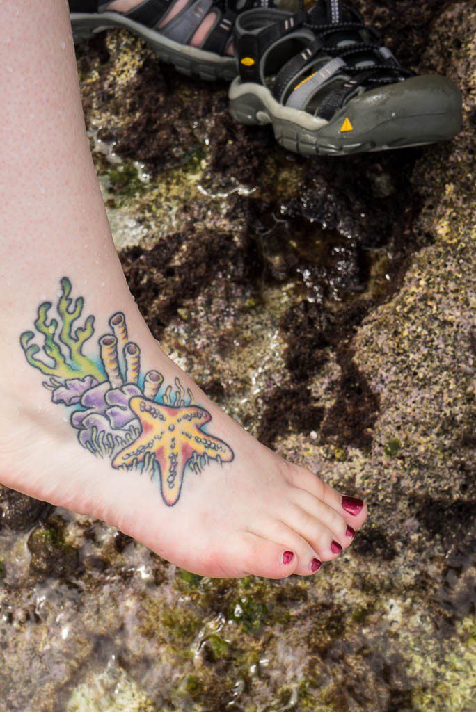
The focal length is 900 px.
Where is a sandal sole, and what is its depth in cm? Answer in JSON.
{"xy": [357, 118], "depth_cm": 88.6}
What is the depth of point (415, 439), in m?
0.941
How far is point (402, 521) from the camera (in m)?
0.943
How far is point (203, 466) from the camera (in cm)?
87.7
